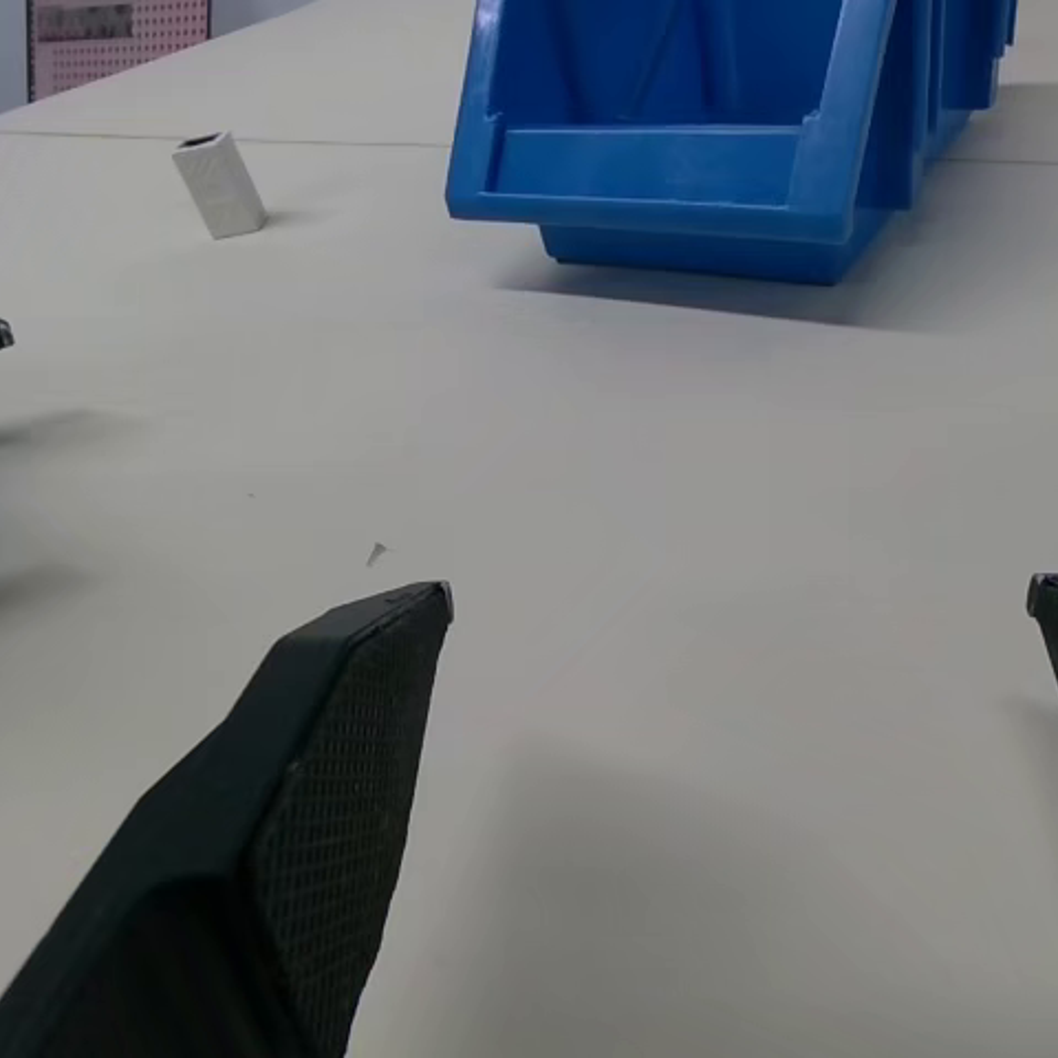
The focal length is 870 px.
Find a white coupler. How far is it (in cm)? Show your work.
Location: (221, 181)
Edge pixels: (192, 200), (247, 173)
Apparent size = √((247 − 192)² + (200 − 173)²) = 61 px
Actual size ≈ 2.3 cm
Depth = focal length × actual size ÷ apparent size = 870 × 2.3 ÷ 61 = 32.8 cm
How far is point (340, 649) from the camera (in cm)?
7.5
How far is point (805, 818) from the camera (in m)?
0.12
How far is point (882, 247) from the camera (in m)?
0.24
